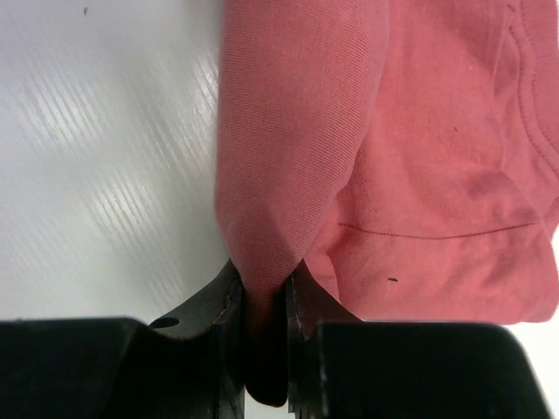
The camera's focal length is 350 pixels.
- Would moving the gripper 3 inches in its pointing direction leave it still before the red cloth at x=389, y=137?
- No.
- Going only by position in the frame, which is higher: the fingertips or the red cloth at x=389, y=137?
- The red cloth at x=389, y=137.
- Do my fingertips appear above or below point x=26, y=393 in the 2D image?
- Above.
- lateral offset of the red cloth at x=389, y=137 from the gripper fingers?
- Right 5.2 centimetres.
